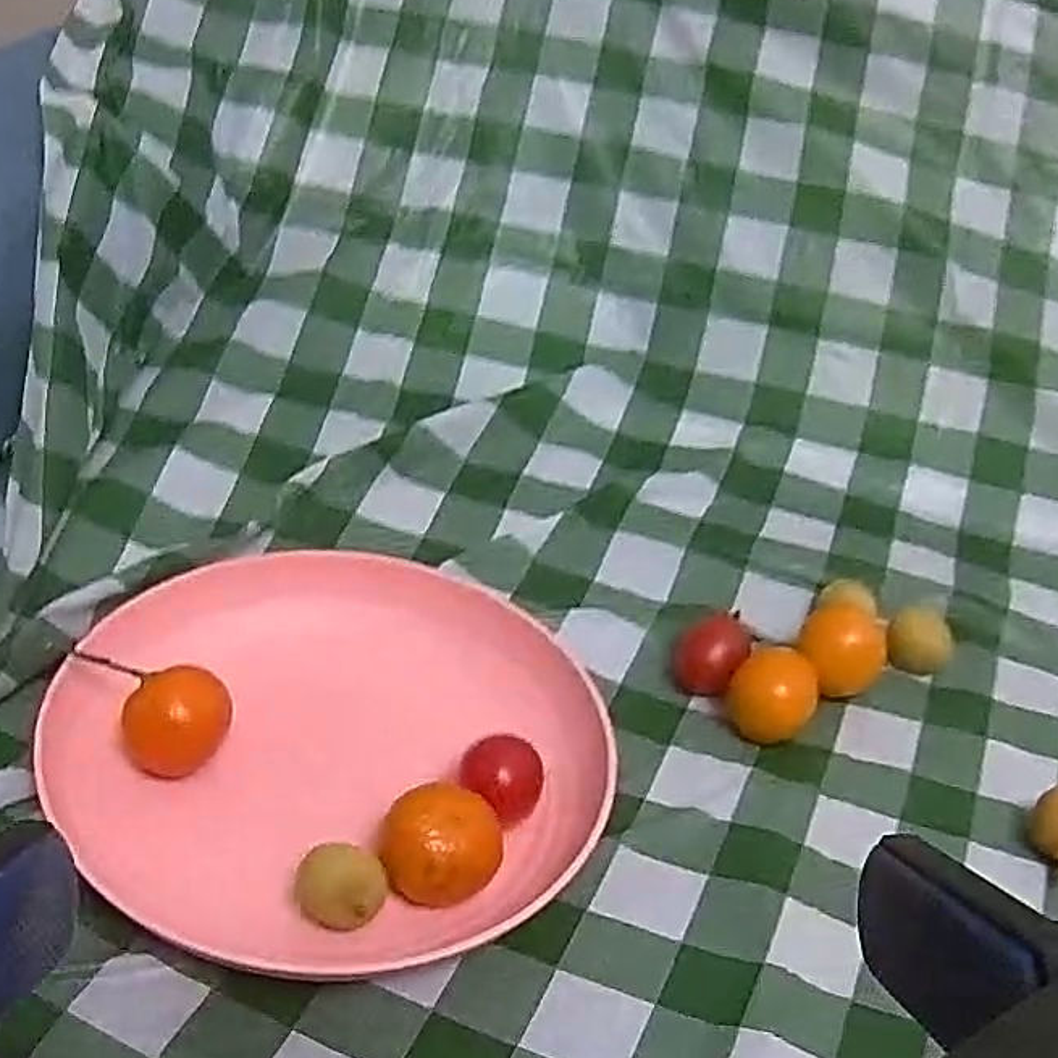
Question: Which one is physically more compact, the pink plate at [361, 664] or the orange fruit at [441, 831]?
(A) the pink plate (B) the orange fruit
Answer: B

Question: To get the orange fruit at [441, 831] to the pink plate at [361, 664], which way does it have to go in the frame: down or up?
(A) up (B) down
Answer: A

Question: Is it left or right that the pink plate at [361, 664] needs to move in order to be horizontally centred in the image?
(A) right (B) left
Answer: A

